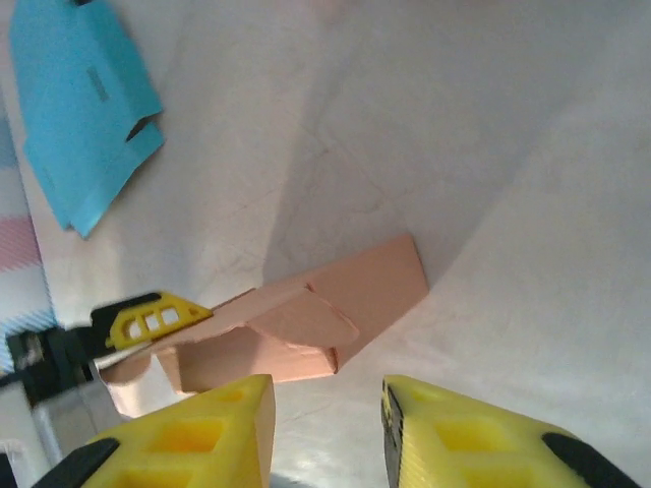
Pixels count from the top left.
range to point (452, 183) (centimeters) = 22.9
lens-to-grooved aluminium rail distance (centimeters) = Can't see any grooved aluminium rail.
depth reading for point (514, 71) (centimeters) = 20.0
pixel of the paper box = (352, 300)
